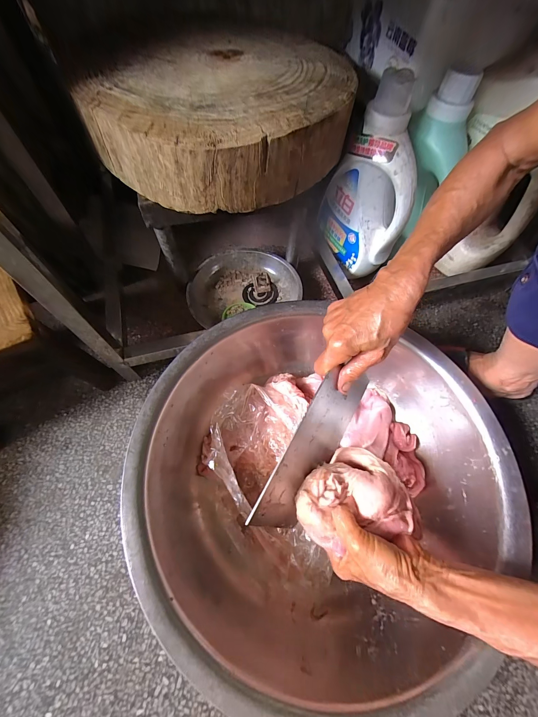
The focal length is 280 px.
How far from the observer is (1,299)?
1.008ft

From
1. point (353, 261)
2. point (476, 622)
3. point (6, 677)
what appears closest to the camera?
point (476, 622)

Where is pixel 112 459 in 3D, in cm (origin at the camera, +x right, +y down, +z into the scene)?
(-23.6, 15.2, 41.9)

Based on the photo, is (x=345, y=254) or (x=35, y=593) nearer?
(x=35, y=593)

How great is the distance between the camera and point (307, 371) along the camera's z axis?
49.4 cm

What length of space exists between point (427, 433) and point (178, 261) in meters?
0.494

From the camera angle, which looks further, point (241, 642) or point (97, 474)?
point (97, 474)

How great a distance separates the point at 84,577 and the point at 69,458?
0.159 m

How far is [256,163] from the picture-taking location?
12.82 inches

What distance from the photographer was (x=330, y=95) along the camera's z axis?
0.358 meters

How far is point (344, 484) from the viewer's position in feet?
1.057

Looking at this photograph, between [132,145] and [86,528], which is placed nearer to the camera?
[132,145]

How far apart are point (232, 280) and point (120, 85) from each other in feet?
1.044

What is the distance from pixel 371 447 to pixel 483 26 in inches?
25.61

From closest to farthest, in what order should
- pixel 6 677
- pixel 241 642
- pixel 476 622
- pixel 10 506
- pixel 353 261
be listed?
pixel 476 622, pixel 241 642, pixel 6 677, pixel 10 506, pixel 353 261

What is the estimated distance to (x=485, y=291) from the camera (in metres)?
0.613

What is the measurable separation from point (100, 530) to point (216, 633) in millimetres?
215

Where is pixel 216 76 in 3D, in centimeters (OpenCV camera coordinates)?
(-6.9, -36.9, 36.5)

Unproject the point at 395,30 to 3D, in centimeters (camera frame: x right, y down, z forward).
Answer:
(20.6, -53.6, 45.5)

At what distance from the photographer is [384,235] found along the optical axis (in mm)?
483

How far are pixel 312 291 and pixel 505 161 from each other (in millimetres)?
353

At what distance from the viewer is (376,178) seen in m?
0.440

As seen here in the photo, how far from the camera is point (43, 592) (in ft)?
1.142
